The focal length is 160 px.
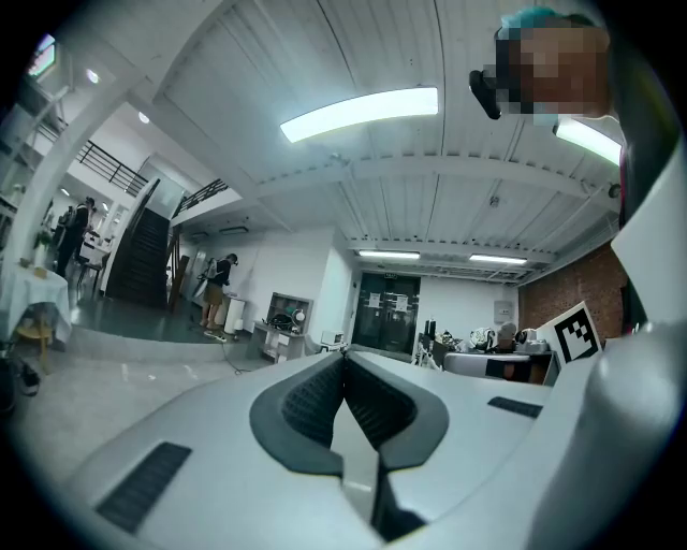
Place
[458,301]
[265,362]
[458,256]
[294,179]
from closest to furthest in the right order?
[294,179], [265,362], [458,256], [458,301]

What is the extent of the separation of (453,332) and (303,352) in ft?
14.758

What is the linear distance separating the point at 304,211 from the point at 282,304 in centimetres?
197.8

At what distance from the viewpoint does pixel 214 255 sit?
4.906 meters

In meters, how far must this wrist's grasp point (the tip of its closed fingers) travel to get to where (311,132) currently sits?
1.676

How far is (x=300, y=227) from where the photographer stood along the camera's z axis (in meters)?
3.813

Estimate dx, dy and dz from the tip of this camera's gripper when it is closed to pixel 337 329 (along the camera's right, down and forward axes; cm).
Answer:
(-14.6, 133.6, 380.6)

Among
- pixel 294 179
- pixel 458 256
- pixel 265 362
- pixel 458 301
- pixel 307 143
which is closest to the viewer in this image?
pixel 307 143

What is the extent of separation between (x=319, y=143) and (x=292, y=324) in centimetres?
282.2

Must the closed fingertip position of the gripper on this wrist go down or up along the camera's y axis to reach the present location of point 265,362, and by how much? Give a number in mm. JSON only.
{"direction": "down", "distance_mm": 1691}

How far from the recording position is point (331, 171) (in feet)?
6.548

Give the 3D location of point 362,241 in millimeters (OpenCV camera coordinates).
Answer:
(489, -826, 4093)

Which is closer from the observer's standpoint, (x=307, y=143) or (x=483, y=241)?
(x=307, y=143)

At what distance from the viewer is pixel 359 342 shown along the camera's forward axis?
5.198 meters

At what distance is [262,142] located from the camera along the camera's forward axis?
1695mm

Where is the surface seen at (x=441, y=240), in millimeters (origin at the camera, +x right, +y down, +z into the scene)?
(2234, -757, 3327)

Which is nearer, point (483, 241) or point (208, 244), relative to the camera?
point (483, 241)

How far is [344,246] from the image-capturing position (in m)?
4.046

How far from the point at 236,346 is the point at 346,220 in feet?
10.663

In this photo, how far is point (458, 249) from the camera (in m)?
3.281

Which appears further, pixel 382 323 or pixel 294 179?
pixel 382 323

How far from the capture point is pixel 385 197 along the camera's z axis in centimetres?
246.0

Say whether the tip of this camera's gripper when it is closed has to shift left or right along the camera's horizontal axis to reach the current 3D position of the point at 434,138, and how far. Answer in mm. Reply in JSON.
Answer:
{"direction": "right", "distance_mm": 983}

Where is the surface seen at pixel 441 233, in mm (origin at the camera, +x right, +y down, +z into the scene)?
(2077, -840, 3079)

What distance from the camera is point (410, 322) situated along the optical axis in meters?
4.914

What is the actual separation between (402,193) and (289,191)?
6.362 ft

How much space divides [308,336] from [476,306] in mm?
5186
